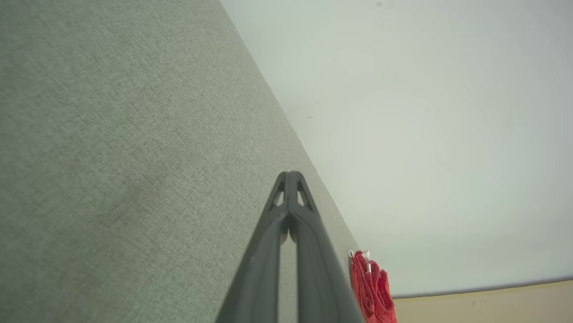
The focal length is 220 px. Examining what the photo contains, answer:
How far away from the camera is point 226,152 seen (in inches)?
7.79

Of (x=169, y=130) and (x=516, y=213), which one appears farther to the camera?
(x=516, y=213)

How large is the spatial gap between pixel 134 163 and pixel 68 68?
0.193 feet

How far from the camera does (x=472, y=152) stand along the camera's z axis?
23.05 inches

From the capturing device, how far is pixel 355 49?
0.474m

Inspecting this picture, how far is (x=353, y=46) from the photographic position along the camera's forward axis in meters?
0.472

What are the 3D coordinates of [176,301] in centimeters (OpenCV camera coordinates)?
(-6.5, 8.9, 12.9)

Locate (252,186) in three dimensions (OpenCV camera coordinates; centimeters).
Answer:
(-3.2, 3.2, 22.1)

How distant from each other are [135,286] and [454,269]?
51.38 inches

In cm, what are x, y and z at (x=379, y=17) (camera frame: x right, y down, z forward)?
(19.4, -27.8, 43.0)

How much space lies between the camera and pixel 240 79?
0.849ft

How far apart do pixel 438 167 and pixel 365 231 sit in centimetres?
39.6

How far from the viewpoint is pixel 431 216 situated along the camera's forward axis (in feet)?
2.542

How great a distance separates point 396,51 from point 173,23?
1.491 ft

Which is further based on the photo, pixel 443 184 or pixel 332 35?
pixel 443 184

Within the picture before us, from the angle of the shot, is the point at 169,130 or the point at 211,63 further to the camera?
the point at 211,63

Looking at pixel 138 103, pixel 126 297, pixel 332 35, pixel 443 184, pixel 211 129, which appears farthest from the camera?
pixel 443 184

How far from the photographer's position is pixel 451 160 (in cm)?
61.4

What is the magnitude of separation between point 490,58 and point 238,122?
55.8cm

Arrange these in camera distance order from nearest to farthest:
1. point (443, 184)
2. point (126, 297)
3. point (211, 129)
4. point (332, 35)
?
1. point (126, 297)
2. point (211, 129)
3. point (332, 35)
4. point (443, 184)

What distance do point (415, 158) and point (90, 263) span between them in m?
0.713

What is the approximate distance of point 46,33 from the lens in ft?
0.336

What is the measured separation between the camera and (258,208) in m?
0.219
